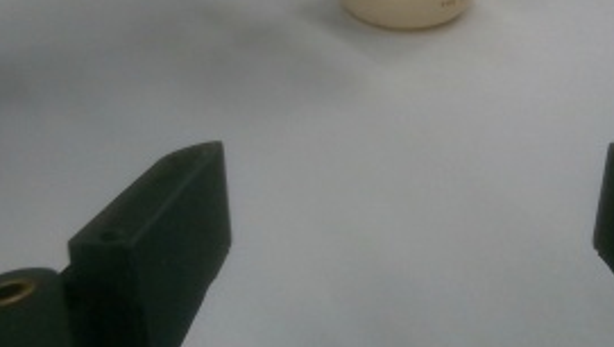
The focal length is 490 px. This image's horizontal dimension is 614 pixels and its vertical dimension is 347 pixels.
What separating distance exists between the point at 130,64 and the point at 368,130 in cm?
16.6

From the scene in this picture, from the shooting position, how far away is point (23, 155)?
274 millimetres

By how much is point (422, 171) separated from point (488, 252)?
0.053 meters

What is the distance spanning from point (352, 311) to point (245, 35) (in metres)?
0.219

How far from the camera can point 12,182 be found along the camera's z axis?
0.260 meters

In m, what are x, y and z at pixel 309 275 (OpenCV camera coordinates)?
(0.002, 0.041, 0.206)

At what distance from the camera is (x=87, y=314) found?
0.231ft

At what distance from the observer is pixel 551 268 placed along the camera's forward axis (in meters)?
0.195

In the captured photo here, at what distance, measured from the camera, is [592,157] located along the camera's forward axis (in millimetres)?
234

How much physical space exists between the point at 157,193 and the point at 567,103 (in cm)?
25.6

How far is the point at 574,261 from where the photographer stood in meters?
0.196

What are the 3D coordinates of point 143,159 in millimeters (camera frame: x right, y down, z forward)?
(-82, -8, 263)

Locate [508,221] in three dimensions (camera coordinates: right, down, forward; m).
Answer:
(0.091, 0.021, 0.214)

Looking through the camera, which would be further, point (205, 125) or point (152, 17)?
point (152, 17)

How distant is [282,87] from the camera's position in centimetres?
29.7

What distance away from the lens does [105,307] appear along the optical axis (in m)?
0.071

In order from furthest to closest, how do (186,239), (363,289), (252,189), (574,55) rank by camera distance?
1. (574,55)
2. (252,189)
3. (363,289)
4. (186,239)

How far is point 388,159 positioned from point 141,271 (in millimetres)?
189

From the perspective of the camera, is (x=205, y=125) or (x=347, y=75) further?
(x=347, y=75)

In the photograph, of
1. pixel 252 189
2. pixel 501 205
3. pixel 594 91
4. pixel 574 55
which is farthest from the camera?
pixel 574 55

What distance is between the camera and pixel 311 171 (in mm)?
247

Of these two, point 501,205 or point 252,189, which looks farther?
point 252,189
